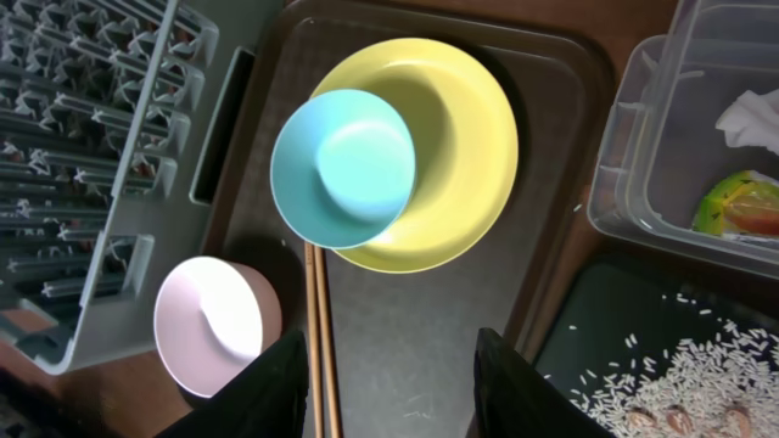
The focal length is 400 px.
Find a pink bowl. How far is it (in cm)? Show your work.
Pixel: (218, 323)
Edges: (161, 359), (260, 274)
Span in the image = √((260 − 161)² + (359 − 274)²) = 130 px
Physical span ≈ 11.8 cm
Depth = focal length × physical span / span in the image = 400 × 11.8 / 130 = 36.3 cm
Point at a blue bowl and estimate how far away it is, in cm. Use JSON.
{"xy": [343, 169], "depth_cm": 34.1}
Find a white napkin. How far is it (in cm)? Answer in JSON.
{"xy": [749, 119], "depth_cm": 22.9}
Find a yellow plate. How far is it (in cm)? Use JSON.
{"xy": [463, 145], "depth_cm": 30.9}
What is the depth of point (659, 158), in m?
0.265
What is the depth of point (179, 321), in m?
0.365
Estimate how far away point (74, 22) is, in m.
0.431
